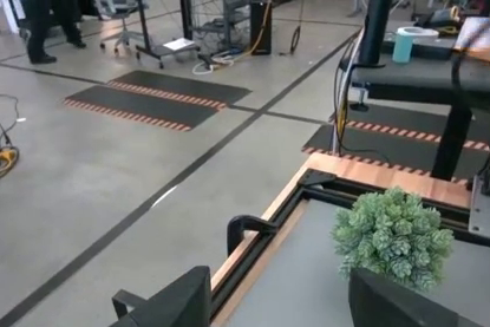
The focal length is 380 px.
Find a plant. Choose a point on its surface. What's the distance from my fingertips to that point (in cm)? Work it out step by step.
Where the fingertips would meet: pixel (282, 283), depth ≈ 11.0 cm
Plant: pixel (391, 240), depth ≈ 44.2 cm
Forward = object depth − fingertip depth = 44.2 − 11.0 = 33.2 cm
Right of the fingertips ≈ 15.8 cm
Down from the fingertips ≈ 0.9 cm
Straight-line distance = √(forward² + right² + down²) = √(33.2² + 15.8² + 0.9²) = 36.8 cm
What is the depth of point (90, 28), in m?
5.225
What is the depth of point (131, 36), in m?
4.375
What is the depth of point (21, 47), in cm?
468.2
